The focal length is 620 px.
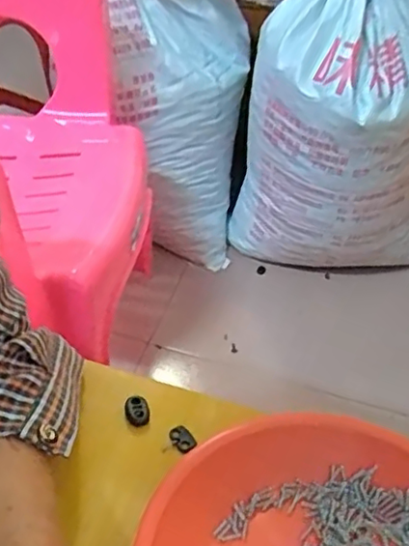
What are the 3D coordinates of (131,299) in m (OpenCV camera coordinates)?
(-0.135, 0.053, 1.135)

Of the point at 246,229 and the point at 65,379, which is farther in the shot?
the point at 246,229

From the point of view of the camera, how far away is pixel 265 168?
3.458 ft

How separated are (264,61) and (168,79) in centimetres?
15.6

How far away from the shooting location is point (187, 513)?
12.75 inches

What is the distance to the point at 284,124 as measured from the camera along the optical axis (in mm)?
985

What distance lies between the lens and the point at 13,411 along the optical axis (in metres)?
0.311

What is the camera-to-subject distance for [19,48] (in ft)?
4.240

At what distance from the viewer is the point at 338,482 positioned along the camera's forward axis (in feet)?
1.140

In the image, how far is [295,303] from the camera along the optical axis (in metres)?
1.209

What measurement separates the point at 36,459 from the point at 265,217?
33.98 inches

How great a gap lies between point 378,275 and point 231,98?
0.426 m

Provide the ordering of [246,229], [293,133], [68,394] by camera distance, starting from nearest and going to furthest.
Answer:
[68,394] → [293,133] → [246,229]

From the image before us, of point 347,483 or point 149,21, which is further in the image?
point 149,21

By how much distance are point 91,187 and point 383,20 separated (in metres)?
0.467

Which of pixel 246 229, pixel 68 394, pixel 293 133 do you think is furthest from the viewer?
pixel 246 229

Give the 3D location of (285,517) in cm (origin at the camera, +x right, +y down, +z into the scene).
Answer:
(4.6, 14.0, 33.7)

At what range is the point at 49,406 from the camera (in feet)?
1.066

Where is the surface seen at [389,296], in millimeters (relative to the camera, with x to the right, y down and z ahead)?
(349, 51, 1194)

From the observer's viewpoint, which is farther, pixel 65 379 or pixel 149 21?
pixel 149 21

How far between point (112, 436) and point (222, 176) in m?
0.850

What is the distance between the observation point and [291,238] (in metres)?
1.107

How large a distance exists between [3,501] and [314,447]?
0.180 metres
